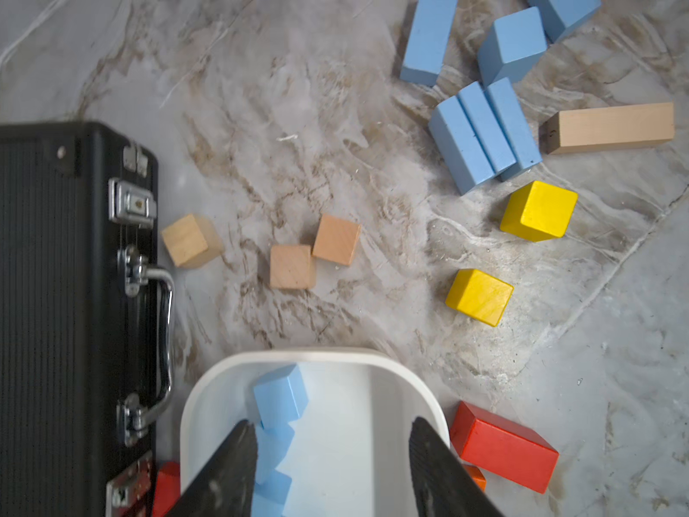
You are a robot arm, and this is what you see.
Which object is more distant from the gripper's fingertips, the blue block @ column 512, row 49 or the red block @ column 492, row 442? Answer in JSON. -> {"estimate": "blue block"}
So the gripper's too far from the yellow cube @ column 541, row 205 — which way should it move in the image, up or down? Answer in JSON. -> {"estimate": "up"}
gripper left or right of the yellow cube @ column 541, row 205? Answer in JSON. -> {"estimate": "left"}
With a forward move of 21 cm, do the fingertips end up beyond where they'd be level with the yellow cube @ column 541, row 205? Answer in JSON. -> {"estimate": true}
